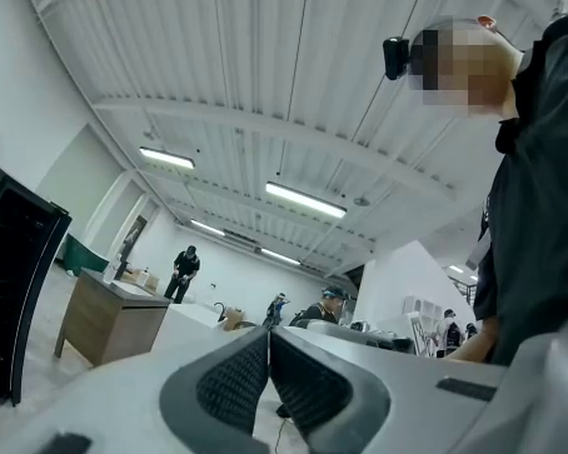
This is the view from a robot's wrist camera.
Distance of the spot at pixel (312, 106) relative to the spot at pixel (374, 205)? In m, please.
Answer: I get 1.617 metres.
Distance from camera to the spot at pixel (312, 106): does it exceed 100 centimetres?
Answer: Yep
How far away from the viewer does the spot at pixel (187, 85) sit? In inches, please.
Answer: Estimated at 66.1 inches.
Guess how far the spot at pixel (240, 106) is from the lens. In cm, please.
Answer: The spot at pixel (240, 106) sits about 181.9 centimetres away.
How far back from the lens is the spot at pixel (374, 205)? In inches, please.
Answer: Maybe 101.8 inches.
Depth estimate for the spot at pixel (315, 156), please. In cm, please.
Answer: Estimated at 217.5 centimetres.
